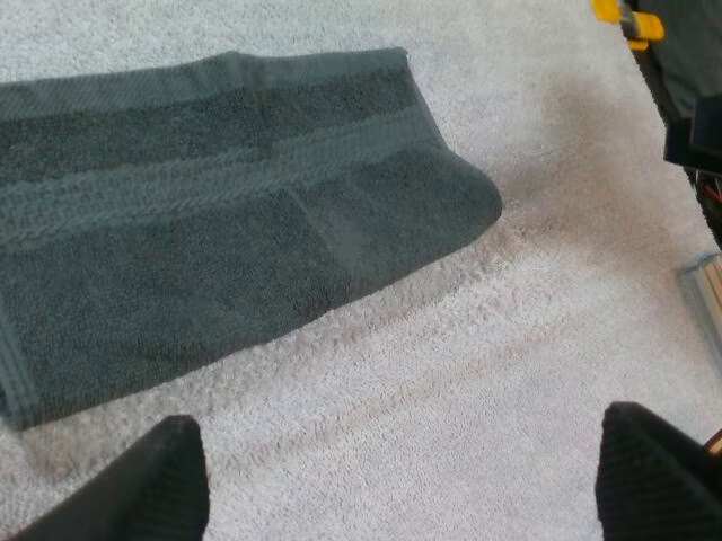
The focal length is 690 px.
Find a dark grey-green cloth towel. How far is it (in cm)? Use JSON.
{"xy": [196, 207], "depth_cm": 32.3}
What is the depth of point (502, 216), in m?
0.451
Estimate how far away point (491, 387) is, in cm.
40.0
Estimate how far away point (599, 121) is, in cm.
55.7
